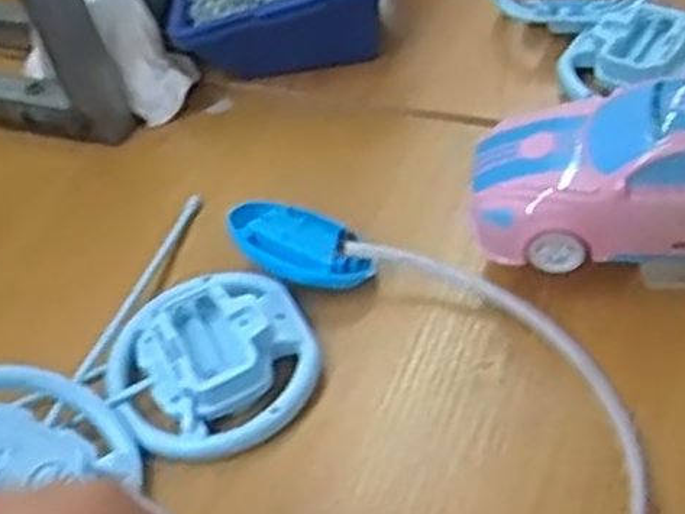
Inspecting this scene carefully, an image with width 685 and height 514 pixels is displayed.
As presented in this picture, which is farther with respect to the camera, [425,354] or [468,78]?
[468,78]

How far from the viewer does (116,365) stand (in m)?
0.544

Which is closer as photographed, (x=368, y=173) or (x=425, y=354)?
(x=425, y=354)

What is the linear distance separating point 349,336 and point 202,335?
0.239 ft

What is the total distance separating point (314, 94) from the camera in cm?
68.5

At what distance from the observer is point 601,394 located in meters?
0.483

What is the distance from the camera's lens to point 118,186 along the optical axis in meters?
0.663

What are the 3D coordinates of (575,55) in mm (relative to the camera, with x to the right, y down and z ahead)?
(139, -120, 630)

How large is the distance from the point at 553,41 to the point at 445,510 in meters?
0.327

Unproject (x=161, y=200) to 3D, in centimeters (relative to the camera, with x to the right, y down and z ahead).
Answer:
(-10.5, -3.3, 65.4)

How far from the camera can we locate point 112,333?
563mm

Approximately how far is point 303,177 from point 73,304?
149 millimetres

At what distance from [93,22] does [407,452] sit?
0.322m

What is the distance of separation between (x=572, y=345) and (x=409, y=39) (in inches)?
11.31

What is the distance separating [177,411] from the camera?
515 mm

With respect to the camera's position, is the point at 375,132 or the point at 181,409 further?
the point at 375,132

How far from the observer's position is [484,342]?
524 millimetres

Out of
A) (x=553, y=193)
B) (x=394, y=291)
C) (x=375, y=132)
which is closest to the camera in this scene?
(x=553, y=193)

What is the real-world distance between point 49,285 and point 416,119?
9.21 inches

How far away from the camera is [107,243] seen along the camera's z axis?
2.124ft

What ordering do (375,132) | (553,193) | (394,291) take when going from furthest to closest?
(375,132) > (394,291) > (553,193)

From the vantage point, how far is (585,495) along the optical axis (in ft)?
1.483

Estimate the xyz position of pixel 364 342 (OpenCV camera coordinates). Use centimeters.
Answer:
(1.2, 4.3, 54.6)
